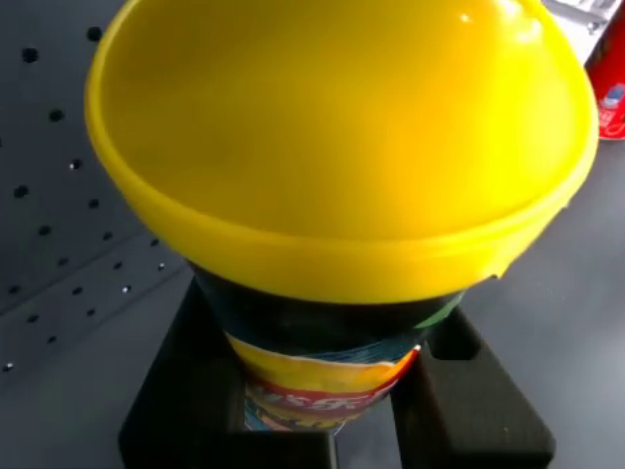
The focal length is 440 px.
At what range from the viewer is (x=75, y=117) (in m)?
0.189

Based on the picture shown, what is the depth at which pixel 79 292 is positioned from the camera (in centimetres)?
23.2

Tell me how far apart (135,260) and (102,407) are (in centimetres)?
8.4

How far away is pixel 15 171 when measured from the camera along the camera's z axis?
0.590 feet

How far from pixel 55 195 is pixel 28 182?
0.014 metres

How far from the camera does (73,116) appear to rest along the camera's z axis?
18.8cm

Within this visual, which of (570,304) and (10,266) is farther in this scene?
(570,304)

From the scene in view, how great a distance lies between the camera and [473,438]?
6.8cm

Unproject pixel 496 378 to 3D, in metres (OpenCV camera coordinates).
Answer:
(0.032, 0.025, 0.079)

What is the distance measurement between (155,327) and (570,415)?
234 millimetres

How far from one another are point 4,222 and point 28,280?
3.5 cm

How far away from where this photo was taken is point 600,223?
0.342m

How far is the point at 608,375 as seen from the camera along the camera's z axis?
0.256 meters

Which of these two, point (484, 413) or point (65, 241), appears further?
point (65, 241)

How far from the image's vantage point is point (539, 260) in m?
0.313

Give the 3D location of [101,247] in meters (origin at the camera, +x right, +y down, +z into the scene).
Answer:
(-0.117, 0.008, 0.232)

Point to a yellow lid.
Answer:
(344,143)

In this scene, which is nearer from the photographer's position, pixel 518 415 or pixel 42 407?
pixel 518 415
